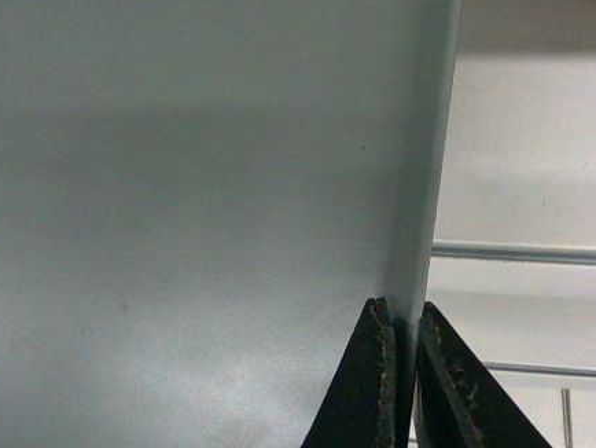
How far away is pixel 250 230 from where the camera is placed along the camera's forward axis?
120 mm

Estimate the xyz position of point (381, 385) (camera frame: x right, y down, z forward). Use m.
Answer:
(0.011, 0.022, 0.076)

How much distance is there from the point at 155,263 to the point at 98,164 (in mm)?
30

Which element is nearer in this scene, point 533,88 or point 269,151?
point 269,151

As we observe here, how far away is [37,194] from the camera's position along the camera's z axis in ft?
0.453

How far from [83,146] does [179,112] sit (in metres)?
0.025

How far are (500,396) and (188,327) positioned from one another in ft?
0.220

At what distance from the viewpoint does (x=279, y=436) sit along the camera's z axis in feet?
0.355

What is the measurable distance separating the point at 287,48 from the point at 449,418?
94 millimetres

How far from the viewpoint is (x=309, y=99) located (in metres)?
0.126

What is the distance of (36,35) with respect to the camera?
0.502 ft

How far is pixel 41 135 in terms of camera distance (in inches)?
5.59

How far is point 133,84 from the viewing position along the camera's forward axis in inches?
5.51

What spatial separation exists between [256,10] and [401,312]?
3.45 inches

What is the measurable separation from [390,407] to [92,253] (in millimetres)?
85

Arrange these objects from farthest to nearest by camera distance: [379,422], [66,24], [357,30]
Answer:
[66,24]
[357,30]
[379,422]

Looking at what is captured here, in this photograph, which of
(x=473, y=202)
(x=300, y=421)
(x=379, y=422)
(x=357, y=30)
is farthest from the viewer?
(x=473, y=202)

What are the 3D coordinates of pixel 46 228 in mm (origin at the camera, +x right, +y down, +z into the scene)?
(-60, 1, 136)

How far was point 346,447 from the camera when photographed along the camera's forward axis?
67mm

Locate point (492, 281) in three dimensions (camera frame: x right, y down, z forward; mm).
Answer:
(106, 31, 295)

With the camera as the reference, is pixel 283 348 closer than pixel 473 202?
Yes

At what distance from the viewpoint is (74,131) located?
140 mm
